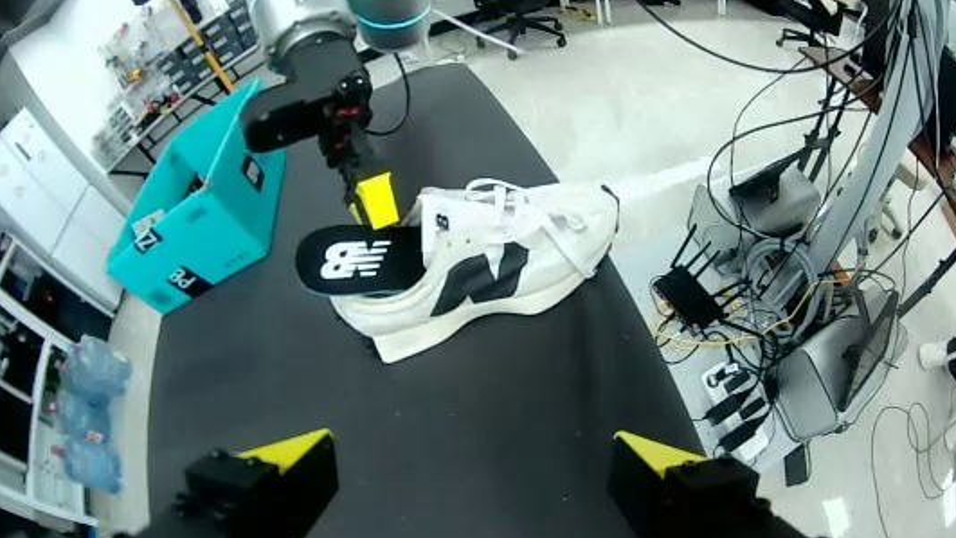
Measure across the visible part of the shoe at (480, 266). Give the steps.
True span ≈ 12.1 cm
Edges: (455, 191), (496, 314)
Span in pixels = √((496 - 455)² + (314 - 191)²) = 130 px
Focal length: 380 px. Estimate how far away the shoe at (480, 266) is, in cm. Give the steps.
Depth = focal length × true span / span in pixels = 380 × 12.1 / 130 = 35.4 cm
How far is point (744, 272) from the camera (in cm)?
87.5
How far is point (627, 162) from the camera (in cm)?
143.7
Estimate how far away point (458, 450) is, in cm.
31.8
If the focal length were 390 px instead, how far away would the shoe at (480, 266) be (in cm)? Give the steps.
Depth = focal length × true span / span in pixels = 390 × 12.1 / 130 = 36.3 cm
